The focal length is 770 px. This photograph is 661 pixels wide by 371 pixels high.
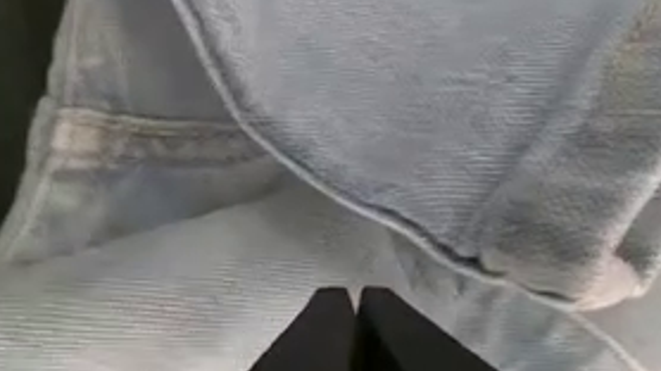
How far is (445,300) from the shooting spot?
0.573ft

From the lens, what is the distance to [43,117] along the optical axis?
0.17 metres

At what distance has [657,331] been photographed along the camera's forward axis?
0.625 ft

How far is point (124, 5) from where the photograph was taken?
16.5cm

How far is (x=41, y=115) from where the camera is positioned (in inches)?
6.68

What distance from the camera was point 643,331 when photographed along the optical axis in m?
0.19

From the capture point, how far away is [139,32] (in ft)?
0.55

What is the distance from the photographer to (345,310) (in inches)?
3.93
